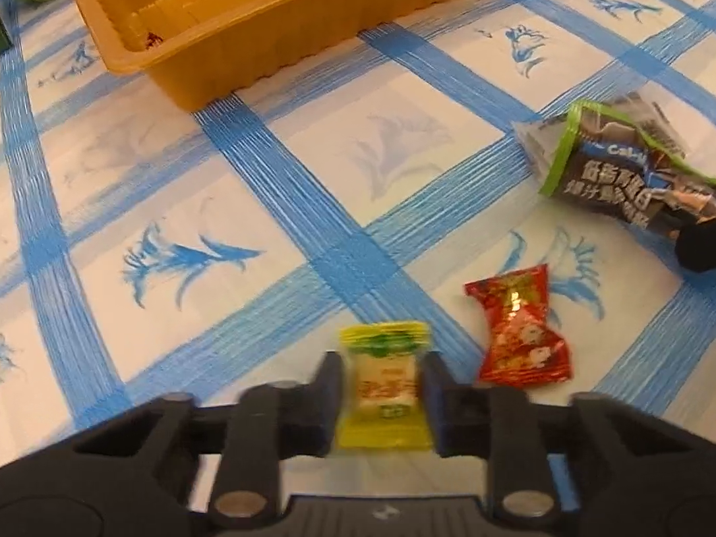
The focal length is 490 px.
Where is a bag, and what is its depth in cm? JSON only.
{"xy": [629, 172], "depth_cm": 17.2}
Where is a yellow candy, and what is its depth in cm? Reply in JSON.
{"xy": [386, 388], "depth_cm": 14.9}
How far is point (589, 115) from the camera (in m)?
0.17
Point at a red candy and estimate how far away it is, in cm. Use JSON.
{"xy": [521, 335], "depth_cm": 16.2}
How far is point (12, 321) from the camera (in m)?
0.19
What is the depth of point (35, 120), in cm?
26.7
